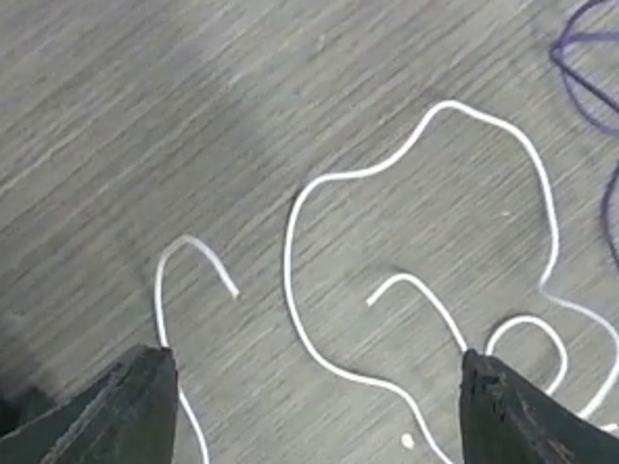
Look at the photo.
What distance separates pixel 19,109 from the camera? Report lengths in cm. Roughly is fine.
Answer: 23 cm from the camera.
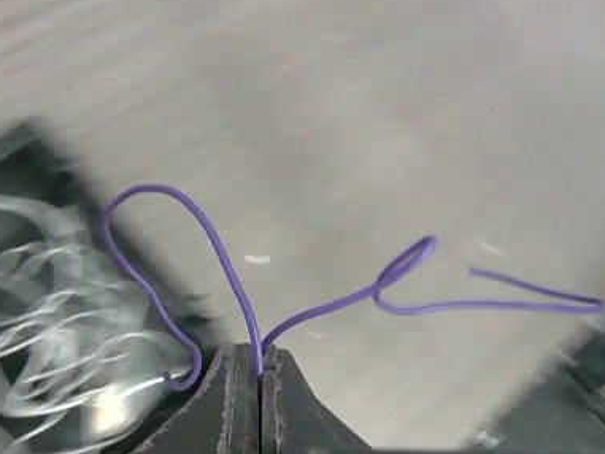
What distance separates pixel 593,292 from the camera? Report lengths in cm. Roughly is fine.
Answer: 51 cm from the camera.
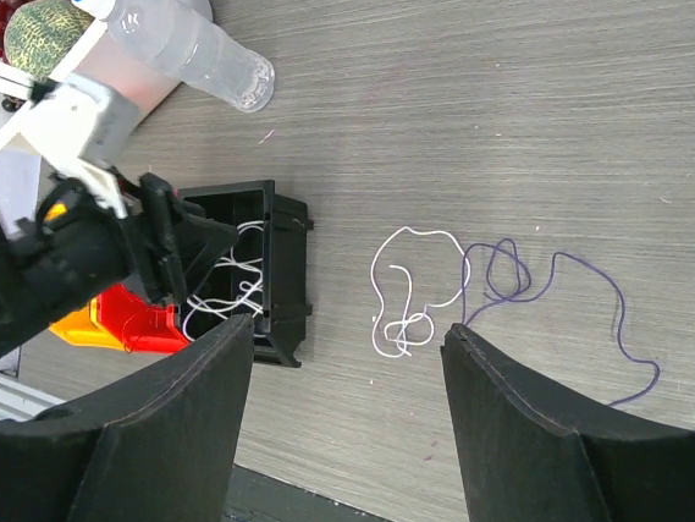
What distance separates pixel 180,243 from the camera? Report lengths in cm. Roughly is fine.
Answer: 35 cm from the camera.
